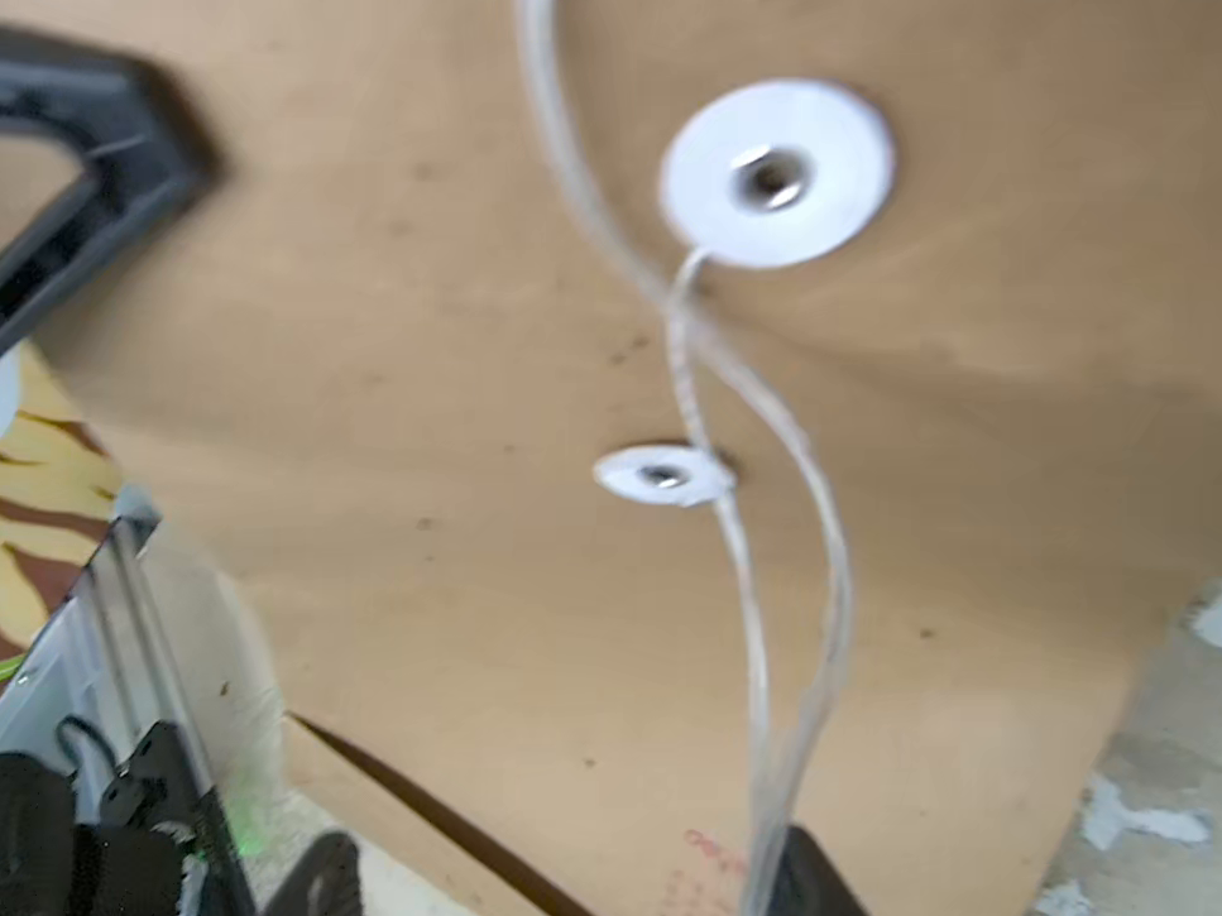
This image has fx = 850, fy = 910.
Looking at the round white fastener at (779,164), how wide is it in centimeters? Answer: 2.3
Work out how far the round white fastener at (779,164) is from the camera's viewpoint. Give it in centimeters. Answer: 8.9
